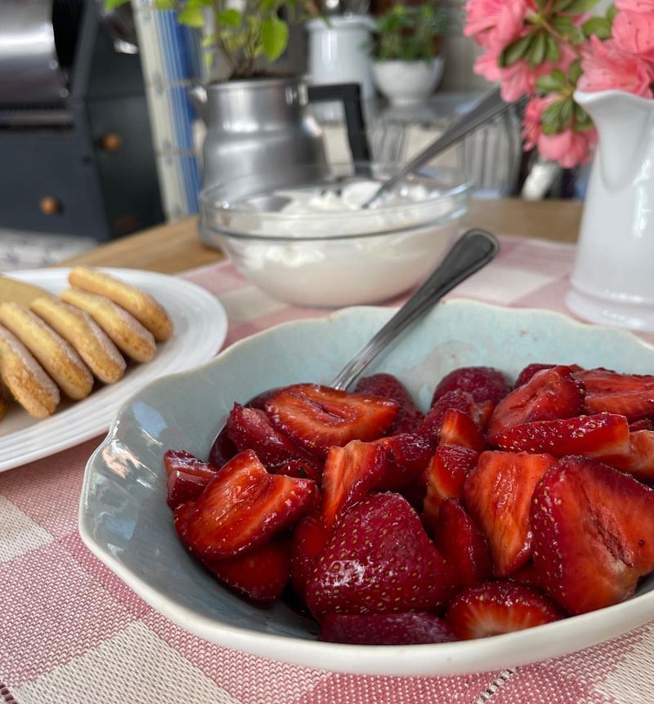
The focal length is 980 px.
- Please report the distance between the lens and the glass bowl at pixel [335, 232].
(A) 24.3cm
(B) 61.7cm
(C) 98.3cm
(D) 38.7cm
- (B)
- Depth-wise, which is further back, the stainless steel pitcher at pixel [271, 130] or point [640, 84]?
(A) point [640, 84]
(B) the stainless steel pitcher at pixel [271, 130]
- (B)
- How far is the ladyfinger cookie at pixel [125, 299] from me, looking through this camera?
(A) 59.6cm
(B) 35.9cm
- (A)
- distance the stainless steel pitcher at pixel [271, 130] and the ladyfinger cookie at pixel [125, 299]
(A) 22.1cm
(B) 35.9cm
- (A)
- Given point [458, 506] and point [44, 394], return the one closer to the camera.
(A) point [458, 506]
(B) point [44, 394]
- (A)
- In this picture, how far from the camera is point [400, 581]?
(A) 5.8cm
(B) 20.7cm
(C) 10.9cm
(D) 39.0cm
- (D)
